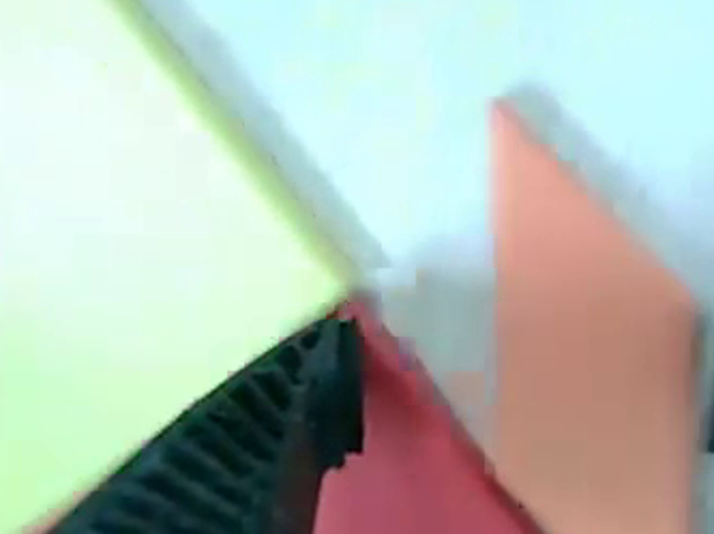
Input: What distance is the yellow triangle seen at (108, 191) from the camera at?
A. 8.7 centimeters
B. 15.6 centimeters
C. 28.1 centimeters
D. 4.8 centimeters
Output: B. 15.6 centimeters
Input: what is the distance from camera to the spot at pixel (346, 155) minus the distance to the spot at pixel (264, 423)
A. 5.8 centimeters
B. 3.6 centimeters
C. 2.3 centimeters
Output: B. 3.6 centimeters
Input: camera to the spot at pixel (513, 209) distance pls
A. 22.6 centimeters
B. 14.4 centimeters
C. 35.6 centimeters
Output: B. 14.4 centimeters
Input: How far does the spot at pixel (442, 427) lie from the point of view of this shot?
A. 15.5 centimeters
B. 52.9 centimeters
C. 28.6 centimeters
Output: A. 15.5 centimeters
